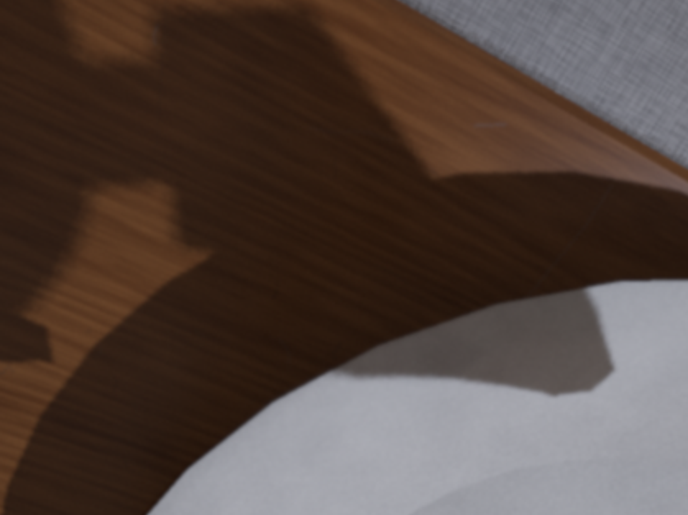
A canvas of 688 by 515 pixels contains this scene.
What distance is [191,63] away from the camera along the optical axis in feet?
0.331

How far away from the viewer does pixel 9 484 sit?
4.89 inches

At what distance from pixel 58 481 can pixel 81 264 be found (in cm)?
4.7

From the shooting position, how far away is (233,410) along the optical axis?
4.74 inches

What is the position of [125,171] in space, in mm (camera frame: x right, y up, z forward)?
(-36, 14, 106)

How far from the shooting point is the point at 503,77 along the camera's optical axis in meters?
0.103

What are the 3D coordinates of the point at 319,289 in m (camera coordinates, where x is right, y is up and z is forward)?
(-0.004, -0.006, 0.113)

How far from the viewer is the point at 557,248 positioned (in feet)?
0.367

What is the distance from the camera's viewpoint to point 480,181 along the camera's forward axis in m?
0.108

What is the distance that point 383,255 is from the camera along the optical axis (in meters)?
0.111

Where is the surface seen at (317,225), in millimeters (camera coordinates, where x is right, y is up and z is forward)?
(-4, 5, 109)

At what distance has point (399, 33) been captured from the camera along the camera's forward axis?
10.0 centimetres

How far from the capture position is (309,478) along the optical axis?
107 millimetres
